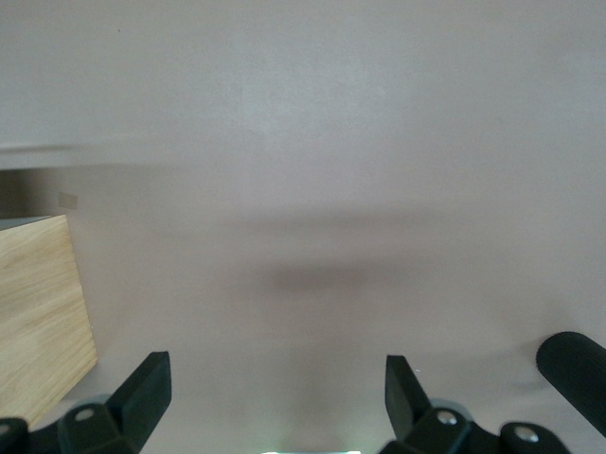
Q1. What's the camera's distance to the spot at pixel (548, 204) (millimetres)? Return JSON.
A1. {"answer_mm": 541}

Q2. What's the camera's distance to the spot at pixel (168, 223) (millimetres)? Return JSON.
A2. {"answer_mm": 561}

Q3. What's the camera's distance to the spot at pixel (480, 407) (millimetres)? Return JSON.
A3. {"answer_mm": 620}

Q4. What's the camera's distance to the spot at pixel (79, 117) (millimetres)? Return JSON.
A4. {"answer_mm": 529}

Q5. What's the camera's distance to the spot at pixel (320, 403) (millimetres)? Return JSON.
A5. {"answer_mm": 625}

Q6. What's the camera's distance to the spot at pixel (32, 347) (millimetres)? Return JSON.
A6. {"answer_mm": 483}

